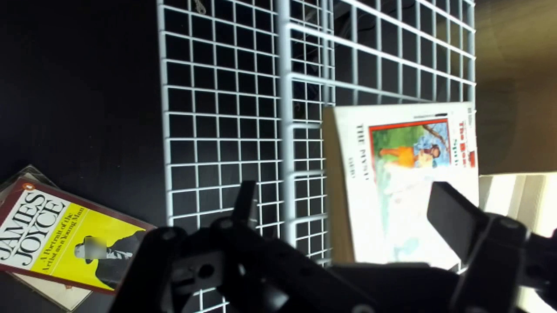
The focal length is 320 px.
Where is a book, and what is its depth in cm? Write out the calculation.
Pixel: (70, 241)
Edge pixels: (51, 280), (83, 199)
Apparent size = sqrt((83 - 51)**2 + (280 - 199)**2) = 87 px
Physical size ~ 10.7 cm
Depth = focal length * physical size / apparent size = 320 * 10.7 / 87 = 39.4 cm
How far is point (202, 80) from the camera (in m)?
0.549
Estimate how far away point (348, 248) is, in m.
0.196
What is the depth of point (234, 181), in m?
0.585
